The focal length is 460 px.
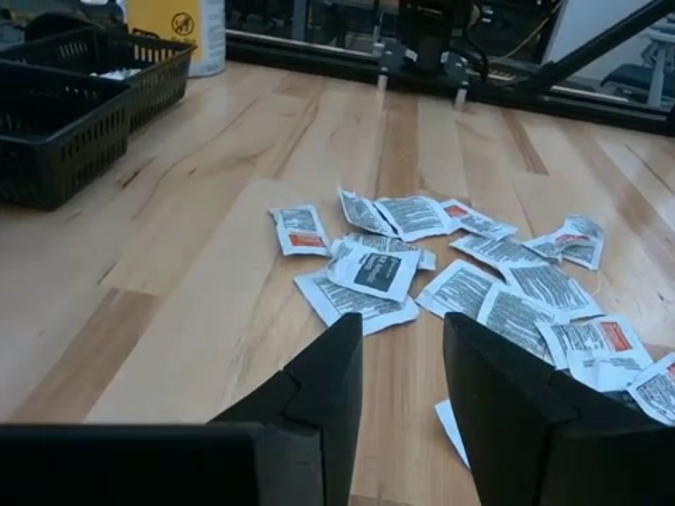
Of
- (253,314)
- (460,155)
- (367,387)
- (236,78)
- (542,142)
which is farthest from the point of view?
(236,78)

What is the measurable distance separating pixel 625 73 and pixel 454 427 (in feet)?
9.852

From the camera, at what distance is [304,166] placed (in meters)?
0.389

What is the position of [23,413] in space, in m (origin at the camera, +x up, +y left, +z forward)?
(-0.062, 0.121, 0.181)

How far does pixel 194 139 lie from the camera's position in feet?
1.332

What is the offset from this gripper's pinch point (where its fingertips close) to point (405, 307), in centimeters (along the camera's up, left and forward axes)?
(-1.0, -2.2, 14.4)

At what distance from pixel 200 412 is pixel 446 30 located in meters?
0.563

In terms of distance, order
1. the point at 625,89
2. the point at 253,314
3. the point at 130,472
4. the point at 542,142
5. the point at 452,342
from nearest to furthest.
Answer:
1. the point at 130,472
2. the point at 452,342
3. the point at 253,314
4. the point at 542,142
5. the point at 625,89

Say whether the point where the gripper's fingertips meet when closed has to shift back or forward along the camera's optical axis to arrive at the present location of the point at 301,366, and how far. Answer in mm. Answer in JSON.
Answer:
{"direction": "back", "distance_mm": 32}

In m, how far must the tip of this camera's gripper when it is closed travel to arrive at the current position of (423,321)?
0.143

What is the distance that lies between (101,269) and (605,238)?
0.352 m

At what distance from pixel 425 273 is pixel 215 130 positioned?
25.6 cm

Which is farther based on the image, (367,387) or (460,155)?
(460,155)

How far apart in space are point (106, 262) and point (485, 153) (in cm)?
36.4

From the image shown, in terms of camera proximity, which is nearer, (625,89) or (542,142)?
(542,142)

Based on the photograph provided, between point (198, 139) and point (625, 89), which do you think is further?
point (625, 89)

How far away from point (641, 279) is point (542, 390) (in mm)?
300

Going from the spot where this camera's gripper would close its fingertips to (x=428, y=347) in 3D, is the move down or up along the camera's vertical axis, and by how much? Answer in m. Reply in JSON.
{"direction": "down", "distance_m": 0.029}

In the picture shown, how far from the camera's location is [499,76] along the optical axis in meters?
0.633

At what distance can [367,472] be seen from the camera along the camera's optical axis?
175 millimetres

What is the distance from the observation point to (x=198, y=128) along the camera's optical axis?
0.428m

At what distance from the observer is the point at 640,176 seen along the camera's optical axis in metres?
0.461

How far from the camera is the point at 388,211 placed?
1.092 ft

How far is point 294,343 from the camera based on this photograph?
0.738 feet

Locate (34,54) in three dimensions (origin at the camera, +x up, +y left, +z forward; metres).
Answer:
(0.171, 0.260, 0.406)

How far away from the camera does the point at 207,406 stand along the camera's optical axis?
0.629ft

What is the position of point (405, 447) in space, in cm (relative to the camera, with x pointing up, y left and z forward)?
(-8.0, -2.8, 18.4)
